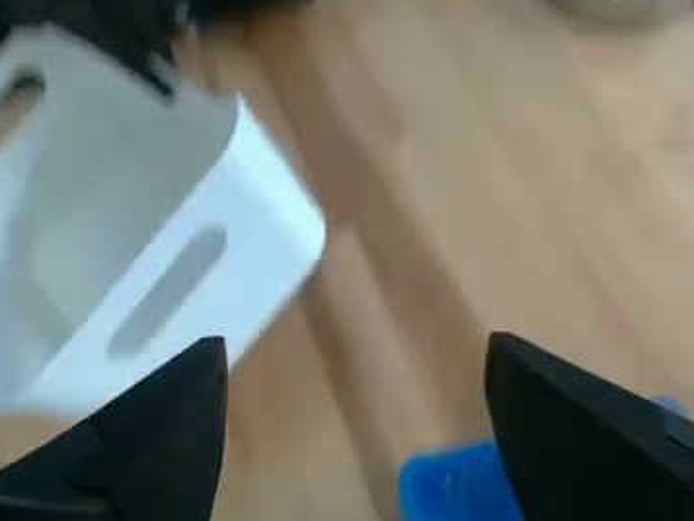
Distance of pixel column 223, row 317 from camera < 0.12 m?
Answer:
no
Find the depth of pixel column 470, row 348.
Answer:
0.35 m
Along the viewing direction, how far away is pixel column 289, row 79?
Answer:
0.46 m
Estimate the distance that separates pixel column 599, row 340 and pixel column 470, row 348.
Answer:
0.07 m
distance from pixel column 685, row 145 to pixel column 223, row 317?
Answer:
0.30 m
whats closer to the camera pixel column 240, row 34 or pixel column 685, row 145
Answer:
pixel column 685, row 145
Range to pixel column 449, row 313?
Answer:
0.36 m
